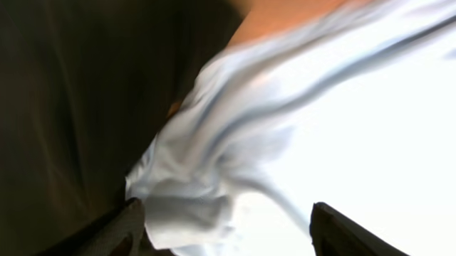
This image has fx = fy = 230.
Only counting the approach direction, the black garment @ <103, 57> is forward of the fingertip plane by 0.115 m.
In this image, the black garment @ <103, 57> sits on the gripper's left.
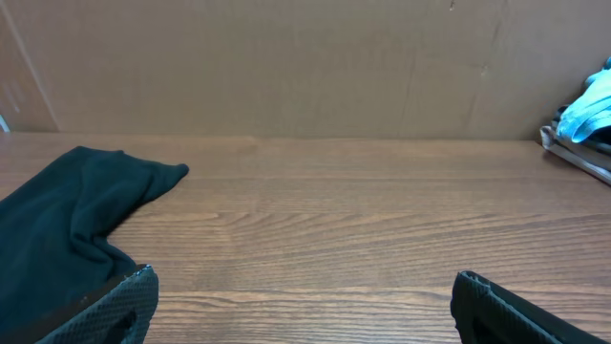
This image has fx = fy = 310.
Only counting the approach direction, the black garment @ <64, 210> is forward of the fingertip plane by 0.222 m.
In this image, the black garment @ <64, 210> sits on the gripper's left.
